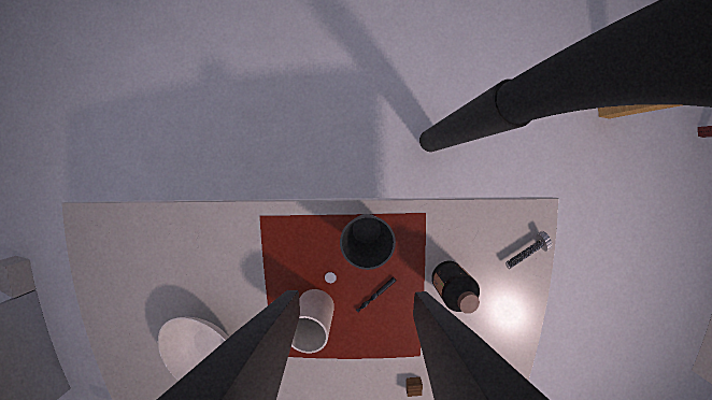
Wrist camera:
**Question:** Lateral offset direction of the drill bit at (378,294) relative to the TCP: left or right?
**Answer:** right

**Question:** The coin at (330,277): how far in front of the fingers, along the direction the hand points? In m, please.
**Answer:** 0.369 meters

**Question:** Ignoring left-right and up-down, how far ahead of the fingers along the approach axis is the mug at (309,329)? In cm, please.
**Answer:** 33.1 centimeters

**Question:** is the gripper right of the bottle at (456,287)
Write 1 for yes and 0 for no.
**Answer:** 0

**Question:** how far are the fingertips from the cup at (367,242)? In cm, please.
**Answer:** 37.3 centimeters

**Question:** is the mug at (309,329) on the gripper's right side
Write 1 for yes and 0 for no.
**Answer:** 0

